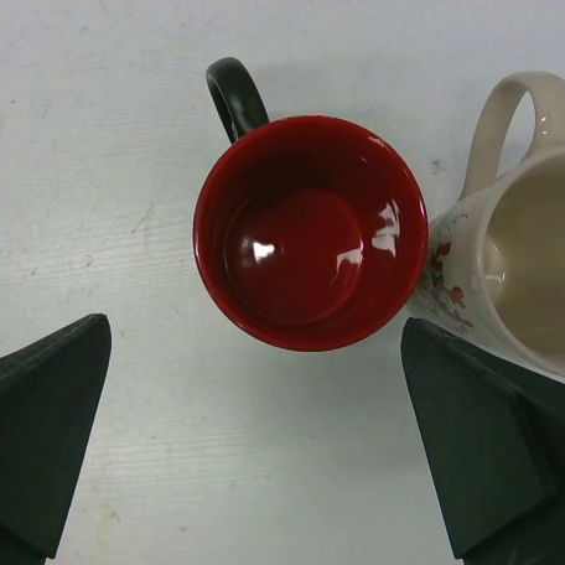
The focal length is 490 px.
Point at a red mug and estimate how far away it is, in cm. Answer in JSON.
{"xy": [310, 221], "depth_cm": 31.0}
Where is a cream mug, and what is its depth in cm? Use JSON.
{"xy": [544, 268], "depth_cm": 27.9}
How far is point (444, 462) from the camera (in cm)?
11.5
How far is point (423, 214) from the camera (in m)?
0.209
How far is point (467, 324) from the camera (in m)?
0.215
